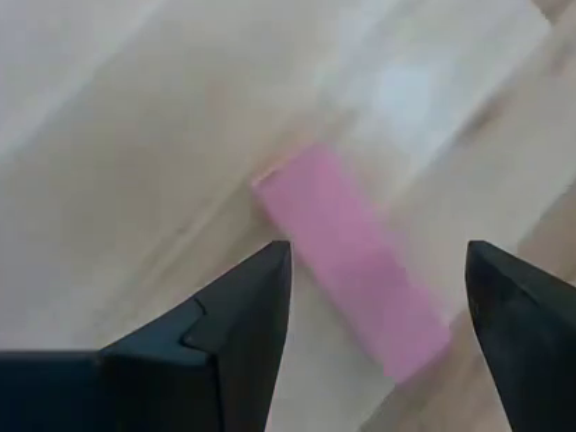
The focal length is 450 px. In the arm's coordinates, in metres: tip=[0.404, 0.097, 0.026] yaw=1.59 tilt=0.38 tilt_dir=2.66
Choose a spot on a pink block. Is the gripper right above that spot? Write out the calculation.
Pink block: at (318, 209)
Where the gripper would land: (354, 244)
Gap right in the image ≈ -0.012 m
Gap up in the image ≈ 0.011 m
Image right, in the arm's axes = (cos(yaw), sin(yaw)) = (cos(1.59), sin(1.59)) = (-0.019, 1.000)
Image up, in the arm's axes = (-sin(yaw), cos(yaw)) = (-1.000, -0.019)
Move = gap right × image right + gap up × image up = -0.012 × (-0.019, 1.000) + 0.011 × (-1.000, -0.019) = (-0.011, -0.012) m
Target = tip + move = (0.404, 0.097) + (-0.011, -0.012) = (0.393, 0.085) m
Distance to move = √((-0.011)² + (-0.012)²) = 0.016 m
Lined up (within 0.02 m)? 0.016 < 0.02, so yes
